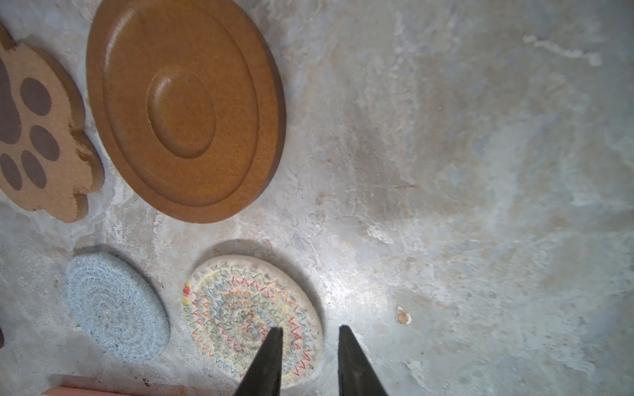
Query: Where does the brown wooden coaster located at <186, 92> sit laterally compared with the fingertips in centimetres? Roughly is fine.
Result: left: 6
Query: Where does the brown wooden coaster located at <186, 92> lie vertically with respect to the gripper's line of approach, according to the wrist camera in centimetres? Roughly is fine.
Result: up: 9
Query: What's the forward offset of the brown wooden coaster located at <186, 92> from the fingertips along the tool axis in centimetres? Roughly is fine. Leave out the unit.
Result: 7
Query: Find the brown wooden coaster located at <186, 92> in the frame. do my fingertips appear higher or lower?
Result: lower
